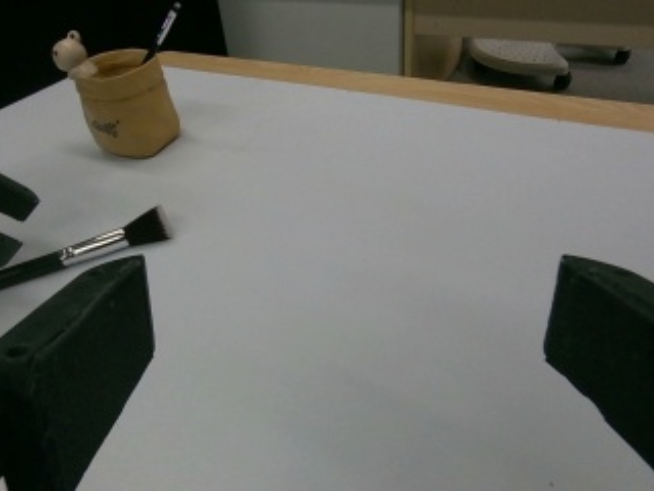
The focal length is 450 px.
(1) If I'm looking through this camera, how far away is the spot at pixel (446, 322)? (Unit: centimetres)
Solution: 24.0 cm
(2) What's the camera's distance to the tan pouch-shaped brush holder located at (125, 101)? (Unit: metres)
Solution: 0.368 m
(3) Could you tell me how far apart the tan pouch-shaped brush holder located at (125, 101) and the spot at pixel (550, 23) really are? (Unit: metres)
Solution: 1.280 m
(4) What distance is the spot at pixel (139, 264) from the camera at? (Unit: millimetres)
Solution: 85 mm
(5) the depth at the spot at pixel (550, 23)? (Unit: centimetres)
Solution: 124.7 cm
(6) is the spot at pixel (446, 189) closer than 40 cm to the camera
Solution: yes
